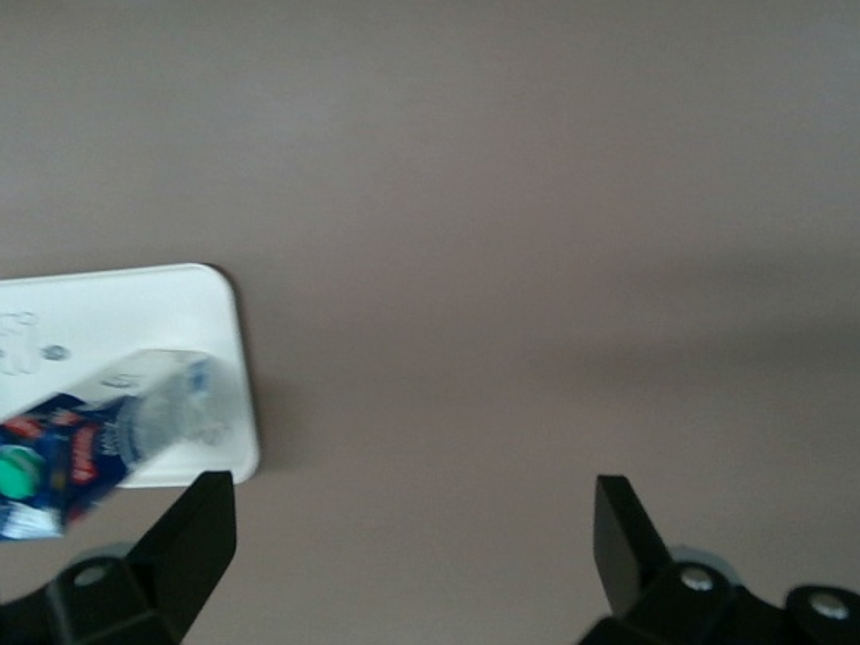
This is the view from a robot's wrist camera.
The gap between the jaw tips and the green cap is about 37.9 cm.
